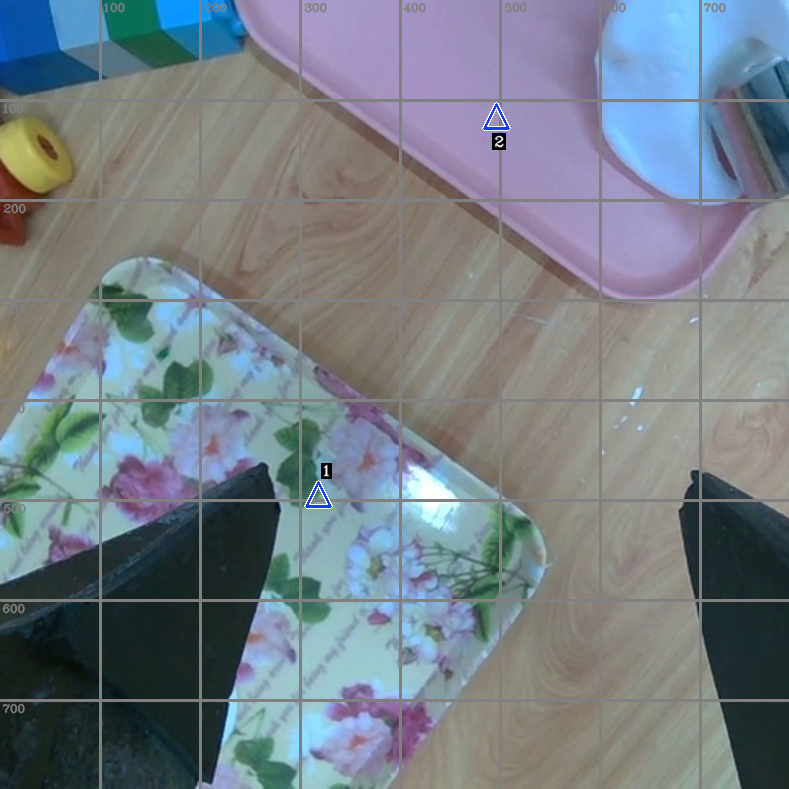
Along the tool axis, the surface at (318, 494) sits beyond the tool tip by 77 mm.
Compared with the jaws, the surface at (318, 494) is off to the left.
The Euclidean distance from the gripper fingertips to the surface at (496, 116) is 184 mm.
